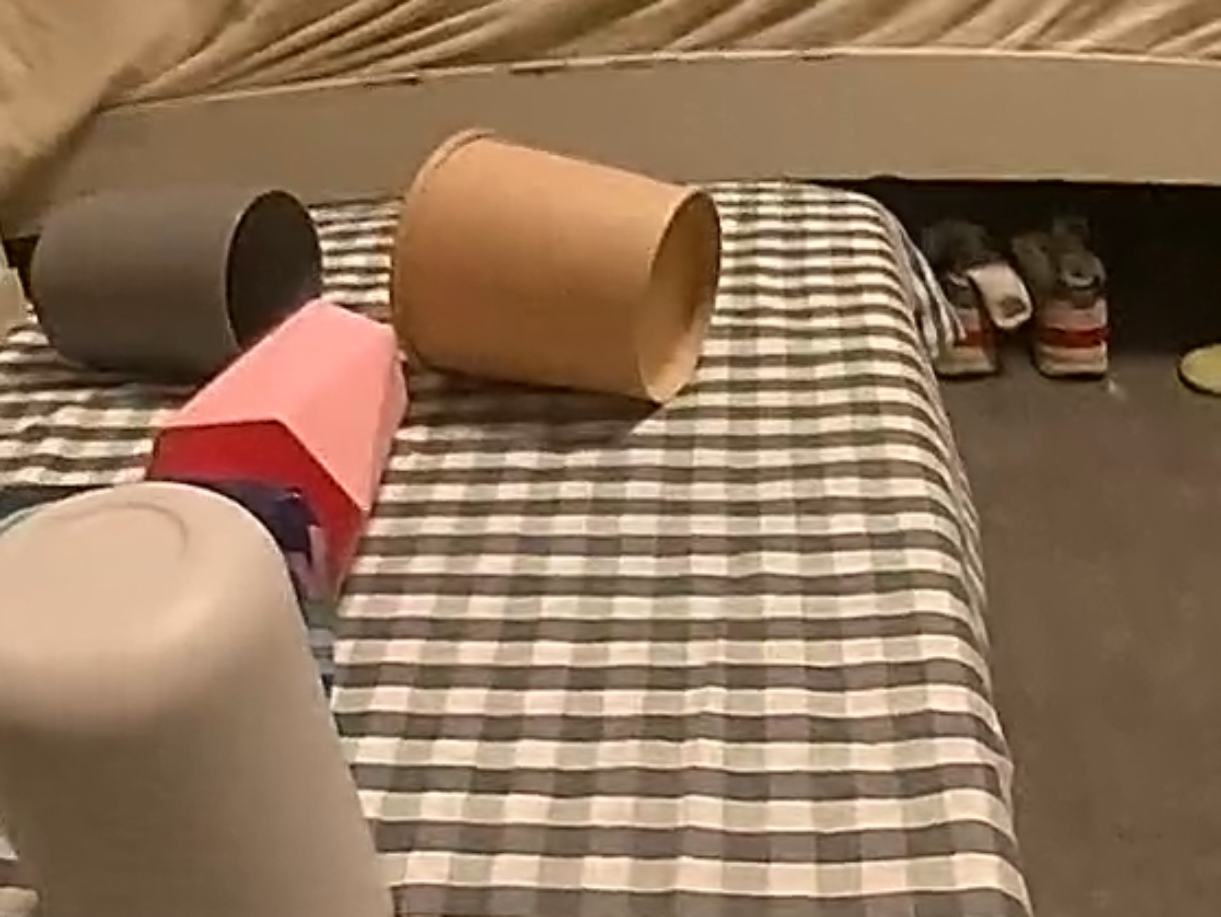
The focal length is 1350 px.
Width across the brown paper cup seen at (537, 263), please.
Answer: 3.0 in.
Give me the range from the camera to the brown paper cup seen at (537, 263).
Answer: 16.4 in.
